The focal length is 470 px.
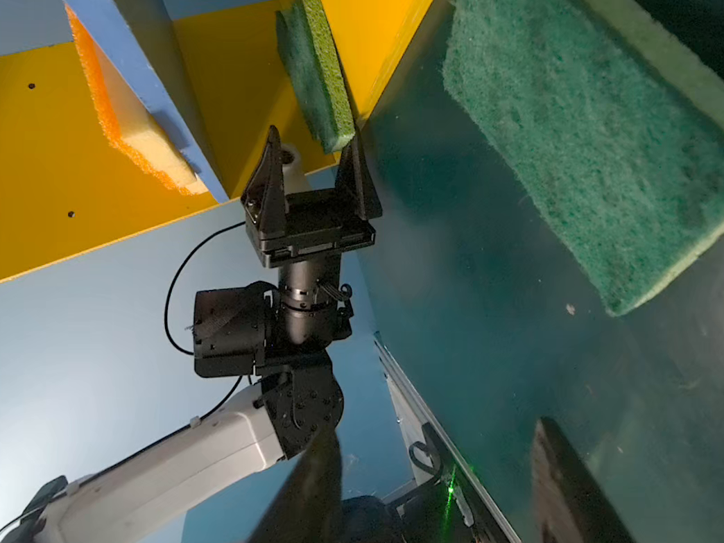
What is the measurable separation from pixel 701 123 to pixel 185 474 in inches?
17.63

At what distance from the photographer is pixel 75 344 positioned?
70.3 cm

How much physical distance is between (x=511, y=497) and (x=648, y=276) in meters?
0.320

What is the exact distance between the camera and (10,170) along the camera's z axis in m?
0.489

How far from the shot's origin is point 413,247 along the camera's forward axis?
40.3 centimetres

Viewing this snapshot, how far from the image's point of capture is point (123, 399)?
742 mm

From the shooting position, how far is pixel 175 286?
0.711 metres

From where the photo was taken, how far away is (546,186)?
0.500 ft

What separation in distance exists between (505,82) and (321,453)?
122 millimetres

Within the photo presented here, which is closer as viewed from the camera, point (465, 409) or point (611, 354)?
point (611, 354)

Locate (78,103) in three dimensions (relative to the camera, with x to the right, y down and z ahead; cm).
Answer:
(-28.5, -16.4, 50.0)

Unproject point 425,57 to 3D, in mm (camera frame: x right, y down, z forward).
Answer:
(37, -115, 250)

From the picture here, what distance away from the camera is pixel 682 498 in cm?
18.3

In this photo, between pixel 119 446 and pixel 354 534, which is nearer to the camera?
pixel 354 534

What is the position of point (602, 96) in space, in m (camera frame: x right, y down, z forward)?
(0.065, -0.044, 0.113)

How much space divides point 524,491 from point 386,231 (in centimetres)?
23.9

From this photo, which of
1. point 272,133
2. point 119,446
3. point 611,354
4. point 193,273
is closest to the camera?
point 611,354

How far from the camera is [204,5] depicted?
611mm

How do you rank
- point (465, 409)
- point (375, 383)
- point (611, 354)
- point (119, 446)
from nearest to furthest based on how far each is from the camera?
point (611, 354)
point (465, 409)
point (119, 446)
point (375, 383)

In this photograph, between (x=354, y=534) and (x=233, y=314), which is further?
(x=354, y=534)

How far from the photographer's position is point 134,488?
437 millimetres

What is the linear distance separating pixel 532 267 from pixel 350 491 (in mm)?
767

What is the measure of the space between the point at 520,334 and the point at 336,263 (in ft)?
0.645
